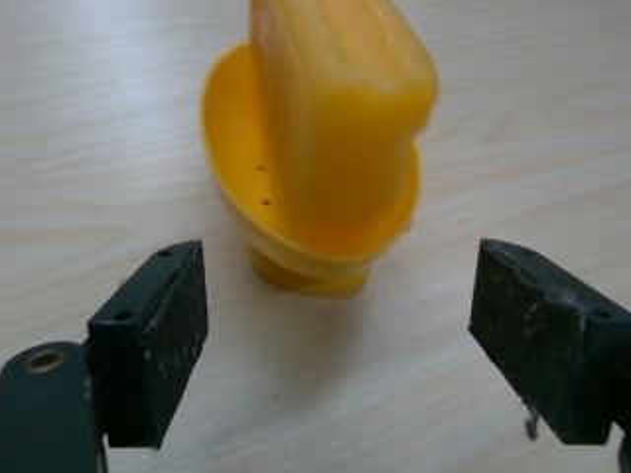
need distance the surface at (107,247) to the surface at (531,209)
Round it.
roughly 21 cm
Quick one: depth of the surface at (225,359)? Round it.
roughly 15 cm
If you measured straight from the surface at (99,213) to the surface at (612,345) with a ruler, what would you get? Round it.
roughly 18 cm
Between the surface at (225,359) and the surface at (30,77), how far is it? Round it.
roughly 21 cm
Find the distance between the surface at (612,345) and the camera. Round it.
roughly 7 cm
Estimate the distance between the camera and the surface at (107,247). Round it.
roughly 17 cm
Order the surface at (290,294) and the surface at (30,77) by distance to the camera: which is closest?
the surface at (290,294)
